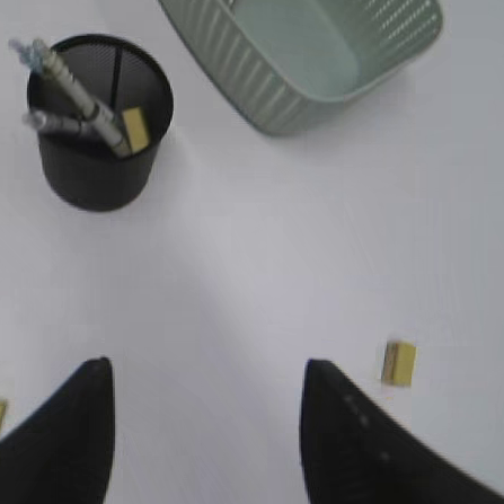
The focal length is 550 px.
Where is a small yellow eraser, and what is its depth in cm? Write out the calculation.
Pixel: (399, 365)
Edge pixels: (396, 384), (402, 342)
Span in the image = √((402 − 396)² + (384 − 342)²) = 42 px
True span ≈ 3.2 cm
Distance = focal length × true span ÷ span in the image = 550 × 3.2 ÷ 42 = 41.9 cm
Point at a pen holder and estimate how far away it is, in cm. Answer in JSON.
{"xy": [94, 179], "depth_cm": 34.3}
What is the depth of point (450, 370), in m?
0.43
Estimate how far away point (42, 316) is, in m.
0.38
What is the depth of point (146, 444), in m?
0.37
